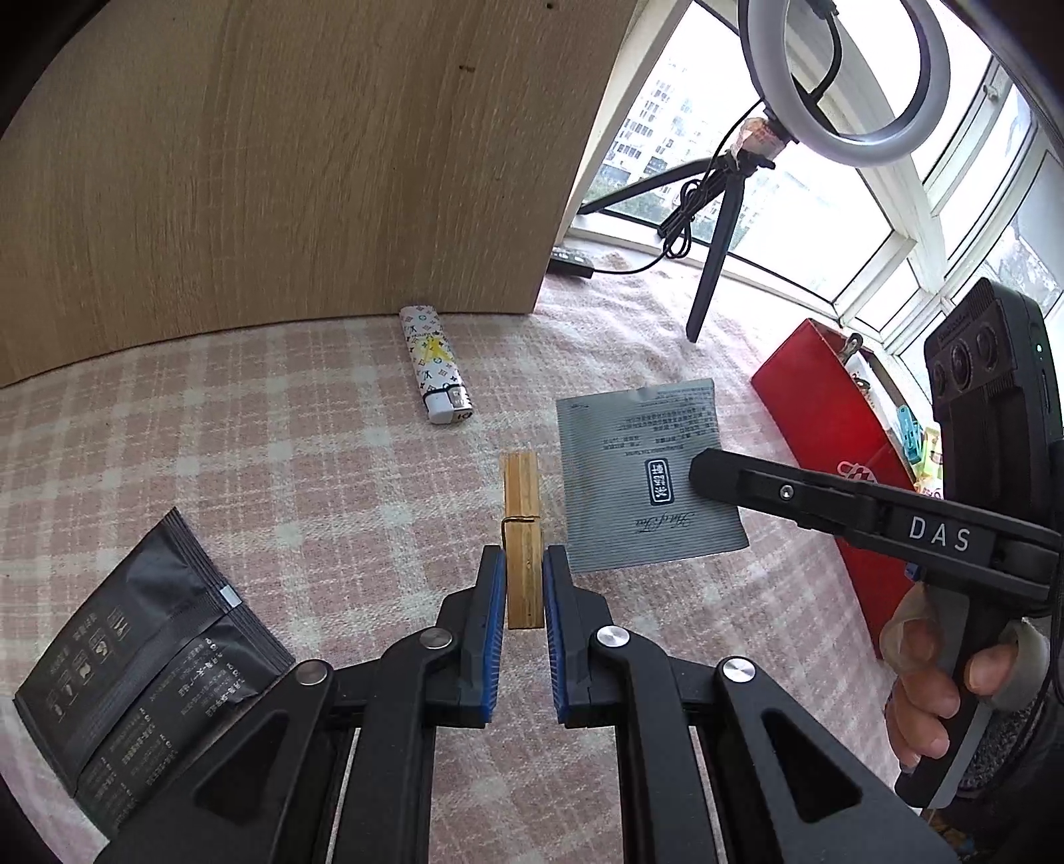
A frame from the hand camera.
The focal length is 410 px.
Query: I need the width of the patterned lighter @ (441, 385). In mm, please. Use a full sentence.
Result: The physical width of the patterned lighter @ (441, 385) comes out to 23 mm.
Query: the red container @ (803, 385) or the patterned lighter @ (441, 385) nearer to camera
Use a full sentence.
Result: For the red container @ (803, 385) versus the patterned lighter @ (441, 385), closer to the camera is the patterned lighter.
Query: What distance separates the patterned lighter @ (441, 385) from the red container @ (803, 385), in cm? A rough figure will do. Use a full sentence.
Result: The actual distance between the patterned lighter @ (441, 385) and the red container @ (803, 385) is close to 30 cm.
